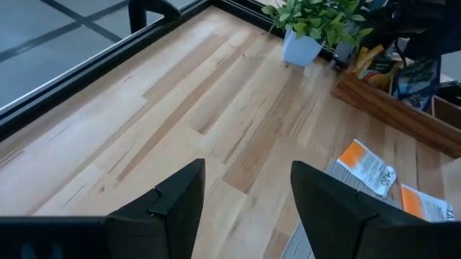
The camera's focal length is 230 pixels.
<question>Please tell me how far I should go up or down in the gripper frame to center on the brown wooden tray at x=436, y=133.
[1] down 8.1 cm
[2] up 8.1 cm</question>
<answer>1</answer>
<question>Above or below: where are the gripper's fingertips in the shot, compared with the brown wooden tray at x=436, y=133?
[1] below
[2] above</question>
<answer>1</answer>
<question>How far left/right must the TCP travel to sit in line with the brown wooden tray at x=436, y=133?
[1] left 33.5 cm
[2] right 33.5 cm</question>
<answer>2</answer>
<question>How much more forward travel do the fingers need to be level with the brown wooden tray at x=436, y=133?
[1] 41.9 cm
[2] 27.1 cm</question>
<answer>2</answer>
